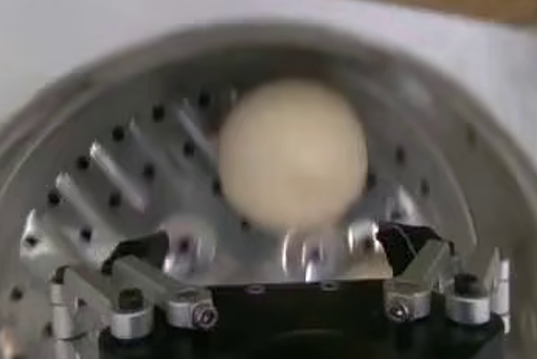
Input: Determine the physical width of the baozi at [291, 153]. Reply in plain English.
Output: Looks like 74mm.
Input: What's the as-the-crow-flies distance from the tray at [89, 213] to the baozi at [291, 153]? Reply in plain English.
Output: Around 110mm, point to point.
